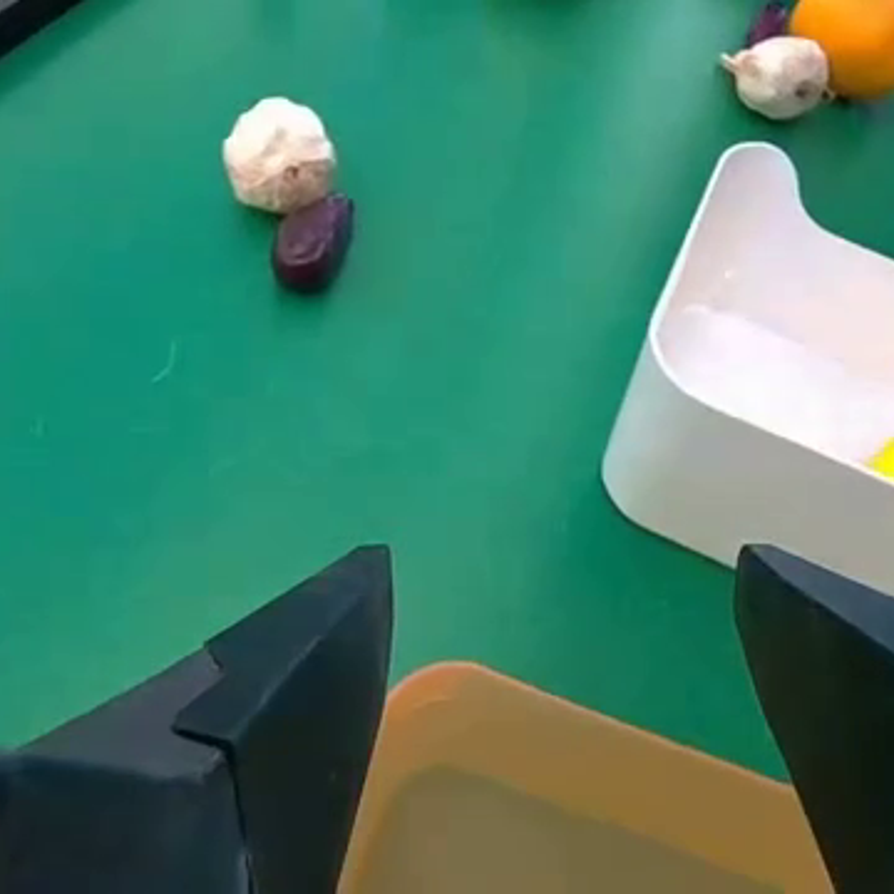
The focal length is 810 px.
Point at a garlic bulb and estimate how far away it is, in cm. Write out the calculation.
Pixel: (279, 160)
Opposite edges: (255, 106), (299, 206)
Span in pixels = √((299 - 255)² + (206 - 106)²) = 109 px
Real span ≈ 4.3 cm
Distance from the camera = focal length × real span / span in pixels = 810 × 4.3 / 109 = 32.0 cm
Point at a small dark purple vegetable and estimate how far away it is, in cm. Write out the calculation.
Pixel: (319, 227)
Opposite edges: (280, 230), (346, 252)
Span in pixels = √((346 - 280)² + (252 - 230)²) = 70 px
Real span ≈ 2.7 cm
Distance from the camera = focal length × real span / span in pixels = 810 × 2.7 / 70 = 31.2 cm
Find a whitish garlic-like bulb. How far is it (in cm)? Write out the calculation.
Pixel: (781, 65)
Opposite edges: (739, 93), (825, 62)
Span in pixels = √((825 - 739)² + (93 - 62)²) = 91 px
Real span ≈ 4.9 cm
Distance from the camera = focal length × real span / span in pixels = 810 × 4.9 / 91 = 43.6 cm
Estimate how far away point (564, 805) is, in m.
0.23
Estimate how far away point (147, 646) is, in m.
0.24
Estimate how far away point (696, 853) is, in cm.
23.3
